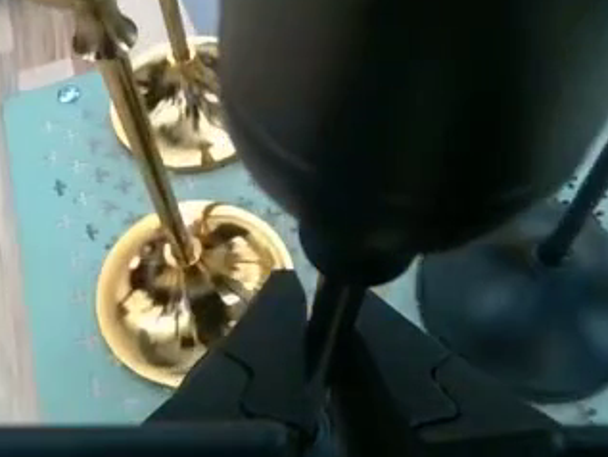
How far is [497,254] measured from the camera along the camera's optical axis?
191mm

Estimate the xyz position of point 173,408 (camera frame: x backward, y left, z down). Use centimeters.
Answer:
(-6.3, 1.3, 1.8)

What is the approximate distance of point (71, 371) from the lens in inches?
7.64

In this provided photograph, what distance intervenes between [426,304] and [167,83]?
119 millimetres

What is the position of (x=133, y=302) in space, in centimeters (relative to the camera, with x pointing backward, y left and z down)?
(-19.5, 5.4, 2.3)

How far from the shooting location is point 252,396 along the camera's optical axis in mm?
65

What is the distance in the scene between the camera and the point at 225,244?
0.202 m

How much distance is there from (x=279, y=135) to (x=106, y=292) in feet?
0.492

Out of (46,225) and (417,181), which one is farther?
(46,225)

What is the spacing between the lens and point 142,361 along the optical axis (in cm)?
19.2

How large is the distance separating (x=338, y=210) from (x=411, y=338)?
0.022 meters

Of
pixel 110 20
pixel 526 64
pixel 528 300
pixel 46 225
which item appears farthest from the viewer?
pixel 46 225

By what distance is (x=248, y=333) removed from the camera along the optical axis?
8.1 cm

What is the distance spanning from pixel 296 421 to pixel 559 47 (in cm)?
4.0

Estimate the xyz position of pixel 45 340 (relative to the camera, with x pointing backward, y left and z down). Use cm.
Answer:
(-19.9, 8.4, 3.6)

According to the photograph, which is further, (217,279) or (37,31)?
(37,31)

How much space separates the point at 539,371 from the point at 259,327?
12.6 centimetres

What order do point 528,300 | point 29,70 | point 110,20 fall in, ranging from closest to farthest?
1. point 110,20
2. point 528,300
3. point 29,70

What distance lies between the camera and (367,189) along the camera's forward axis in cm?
6.4

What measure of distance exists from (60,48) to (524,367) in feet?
1.394

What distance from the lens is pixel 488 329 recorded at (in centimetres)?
18.6

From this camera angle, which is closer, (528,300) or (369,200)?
(369,200)

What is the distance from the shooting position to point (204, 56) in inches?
9.07
